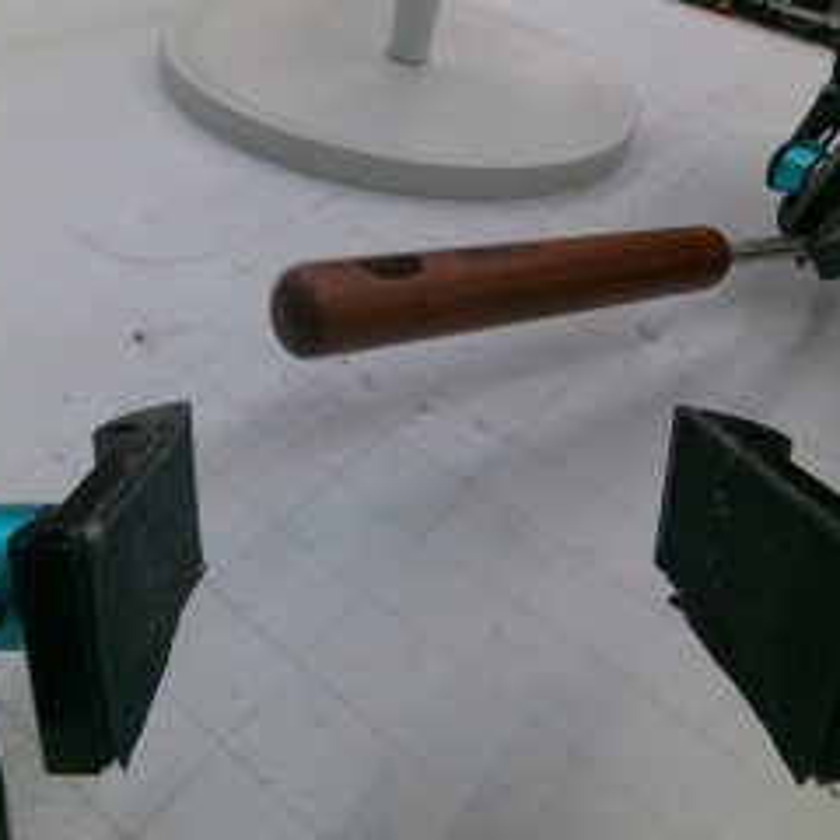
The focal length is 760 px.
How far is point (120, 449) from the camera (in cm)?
8.7
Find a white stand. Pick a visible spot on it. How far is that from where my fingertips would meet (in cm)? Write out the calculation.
Where the fingertips would meet: pixel (422, 470), depth ≈ 11.4 cm
White stand: pixel (498, 117), depth ≈ 30.3 cm
Ahead = object depth - fingertip depth = 30.3 - 11.4 = 18.9 cm
Right of the fingertips ≈ 4.7 cm
Down from the fingertips ≈ -12.8 cm
Distance = sqrt(ahead^2 + right^2 + down^2) = sqrt(18.9^2 + 4.7^2 + (-12.8)^2) = 23.3 cm
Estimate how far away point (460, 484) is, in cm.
17.5
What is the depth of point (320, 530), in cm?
16.1
